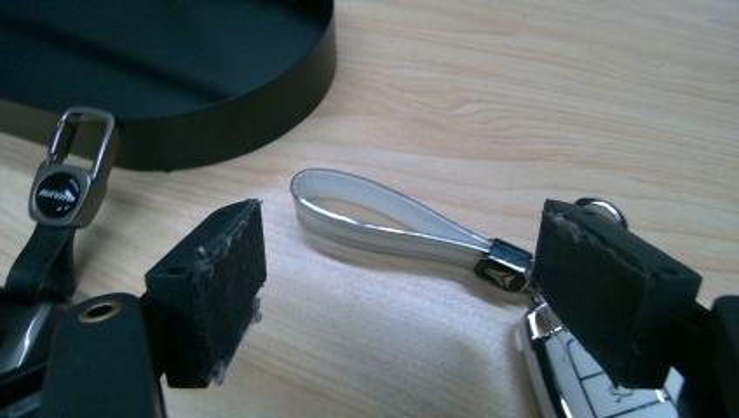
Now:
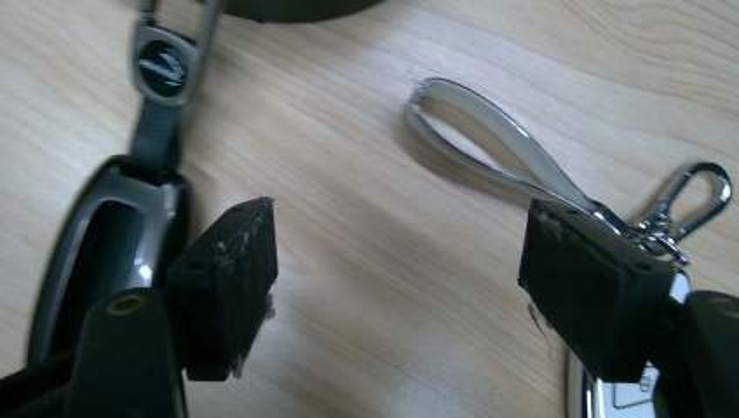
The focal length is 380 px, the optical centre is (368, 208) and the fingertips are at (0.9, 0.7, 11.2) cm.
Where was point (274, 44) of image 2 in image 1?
[179, 185]
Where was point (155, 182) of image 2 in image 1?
[30, 302]
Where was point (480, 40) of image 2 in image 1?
[355, 152]
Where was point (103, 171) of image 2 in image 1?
out of view
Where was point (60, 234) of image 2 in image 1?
out of view
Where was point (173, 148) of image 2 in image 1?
[59, 271]
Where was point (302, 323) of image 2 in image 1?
out of view
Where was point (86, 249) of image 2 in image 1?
out of view
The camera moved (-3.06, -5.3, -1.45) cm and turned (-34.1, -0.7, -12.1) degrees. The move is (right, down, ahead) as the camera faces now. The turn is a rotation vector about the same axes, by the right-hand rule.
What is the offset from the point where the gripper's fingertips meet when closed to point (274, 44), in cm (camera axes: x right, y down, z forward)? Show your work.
Match in image 1: (179, 185)
Lens distortion: small
With the camera's turn undone = (179, 185) rotated by (34.1, 0.7, 12.1) degrees = (169, -139)
Parallax in y = -139 - 44 = -183 px
Pixels from centre = -139 - 208 = -347 px
Depth = (focal length * move down - pixels from centre * move ahead) / parallax = (380 * (-5.3) - (-347) * (-1.45)) / (-183) = (-2014 - 503.15) / (-183) = -2517.15 / (-183) = 13.8 cm
Right of the camera = (x - centre x) * depth / focal length = (274 - 368) * 13.8 / 380 = -3.4 cm
Down from the camera = (y - centre y) * depth / focal length = (44 - 208) * 13.8 / 380 = -6.0 cm
From the fingertips = (right, down, depth) - fingertips = (-3.4, -6.0, 13.8) - (0.9, 0.7, 11.2) = (-4.3, -6.7, 2.6) cm
Between the fingers? no
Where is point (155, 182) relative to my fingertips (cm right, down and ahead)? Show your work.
Match in image 1: (30, 302)
Lens distortion: small
With the camera's turn undone = (30, 302) rotated by (34.1, 0.7, 12.1) degrees = (20, -12)
Parallax in y = -12 - 182 = -194 px
Pixels from centre = -12 - 208 = -220 px
Depth = (focal length * move down - pixels from centre * move ahead) / parallax = (380 * (-5.3) - (-220) * (-1.45)) / (-194) = (-2014 - 319) / (-194) = -2333 / (-194) = 12.0 cm
Right of the camera = (x - centre x) * depth / focal length = (155 - 368) * 12.0 / 380 = -6.7 cm
Down from the camera = (y - centre y) * depth / focal length = (182 - 208) * 12.0 / 380 = -0.8 cm
From the fingertips = (right, down, depth) - fingertips = (-6.7, -0.8, 12.0) - (0.9, 0.7, 11.2) = (-7.6, -1.5, 0.8) cm
Between the fingers? no
